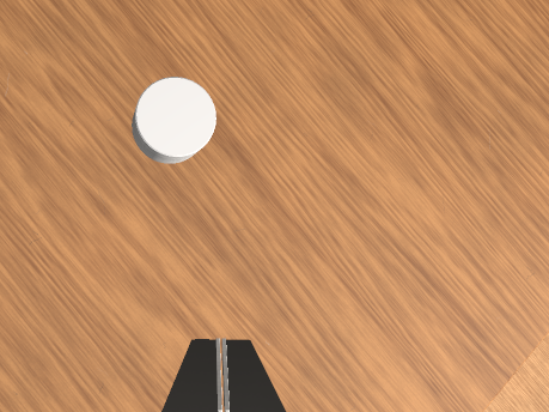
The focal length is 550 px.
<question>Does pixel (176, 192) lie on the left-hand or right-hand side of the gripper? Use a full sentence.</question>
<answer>The lateral correction needed for pixel (176, 192) is to the left.</answer>
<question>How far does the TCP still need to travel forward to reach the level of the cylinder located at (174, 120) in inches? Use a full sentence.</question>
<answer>In the gripper's forward direction, the gap from the tips to the cylinder located at (174, 120) measures 2.8 inches.</answer>
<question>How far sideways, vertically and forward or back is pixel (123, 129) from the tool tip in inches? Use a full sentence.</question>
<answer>Along the gripper's own axes, pixel (123, 129) is offset from the fingertips by 1.7 inches left, 2.0 inches up and 3.5 inches forward.</answer>
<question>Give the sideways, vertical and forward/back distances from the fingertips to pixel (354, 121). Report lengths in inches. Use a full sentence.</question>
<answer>Relative to the jaws and in their own frame, pixel (354, 121) is 2.7 inches right, 1.9 inches up and 4.4 inches forward.</answer>
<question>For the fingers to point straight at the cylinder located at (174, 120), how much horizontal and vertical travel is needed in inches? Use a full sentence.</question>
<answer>The gripper is lined up with the cylinder located at (174, 120) once it moves 0.7 inches left and 2.3 inches up.</answer>
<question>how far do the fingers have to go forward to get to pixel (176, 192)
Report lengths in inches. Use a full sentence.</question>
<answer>Projected onto the approach axis, the distance from the fingertips to pixel (176, 192) comes to 3.2 inches.</answer>
